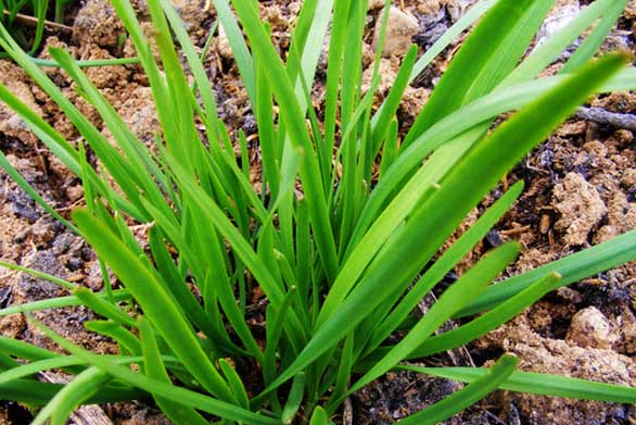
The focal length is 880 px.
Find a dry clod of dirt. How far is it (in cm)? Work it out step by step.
Location: (577, 209)
Edge pixels: (575, 173), (580, 245)
Apparent size = sqrt((580 - 575)**2 + (245 - 173)**2) = 72 px
Actual size ~ 3.2 cm
Distance from the camera = focal length * actual size / apparent size = 880 * 3.2 / 72 = 39.1 cm
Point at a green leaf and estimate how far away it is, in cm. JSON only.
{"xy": [166, 389], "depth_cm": 28.3}
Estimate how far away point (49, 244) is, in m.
0.417
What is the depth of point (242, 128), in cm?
44.7
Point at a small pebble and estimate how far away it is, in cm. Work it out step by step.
Location: (590, 329)
Edge pixels: (570, 323), (618, 338)
Apparent size = sqrt((618 - 570)**2 + (338 - 323)**2) = 50 px
Actual size ~ 2.1 cm
Distance from the camera = focal length * actual size / apparent size = 880 * 2.1 / 50 = 37.0 cm
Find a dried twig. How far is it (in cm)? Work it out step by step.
Location: (46, 23)
Edge pixels: (4, 12), (72, 29)
Apparent size = sqrt((72 - 4)**2 + (29 - 12)**2) = 70 px
Actual size ~ 4.0 cm
Distance from the camera = focal length * actual size / apparent size = 880 * 4.0 / 70 = 50.3 cm
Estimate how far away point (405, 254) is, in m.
0.253
